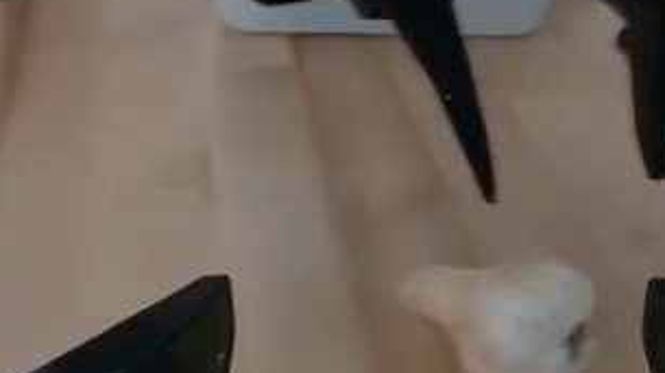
Q: I'd like the distance from the camera to the bulb @ [513, 323]. (in cm)
A: 19.9 centimetres
Q: I'd like the distance from the camera to point [476, 20]. (in cm)
A: 37.1 centimetres
Q: I'd like the distance from the camera to point [308, 158]. (in cm)
A: 30.2 centimetres
Q: I'd like the distance from the camera to point [605, 173]. (in cm)
A: 29.3 centimetres
Q: I'd like the distance from the camera to point [602, 125]. (in cm)
A: 31.9 centimetres
Q: I'd like the distance from the camera to point [428, 195]. (in cm)
A: 28.3 centimetres
Q: From this vantage point, how far off is point [264, 249]? (in cm)
A: 26.2 centimetres
